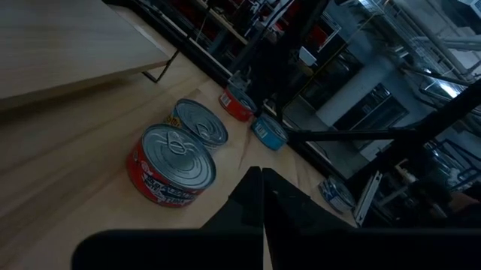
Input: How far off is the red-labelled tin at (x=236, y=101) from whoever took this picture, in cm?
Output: 49.9 cm
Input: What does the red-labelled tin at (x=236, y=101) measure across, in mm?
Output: 77 mm
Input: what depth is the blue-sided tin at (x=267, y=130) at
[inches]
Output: 20.1 in
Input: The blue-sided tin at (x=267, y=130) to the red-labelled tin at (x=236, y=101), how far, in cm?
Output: 8.8 cm
